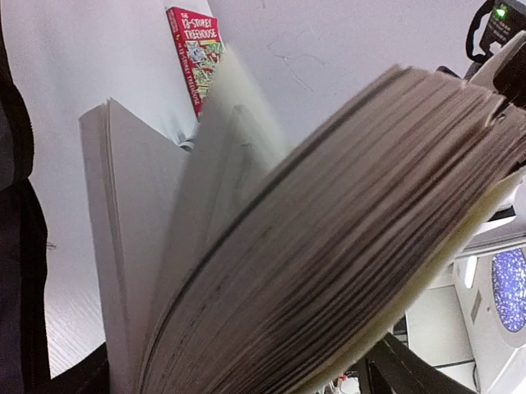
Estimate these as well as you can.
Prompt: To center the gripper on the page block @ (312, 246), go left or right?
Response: right

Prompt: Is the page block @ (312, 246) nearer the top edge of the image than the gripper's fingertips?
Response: yes

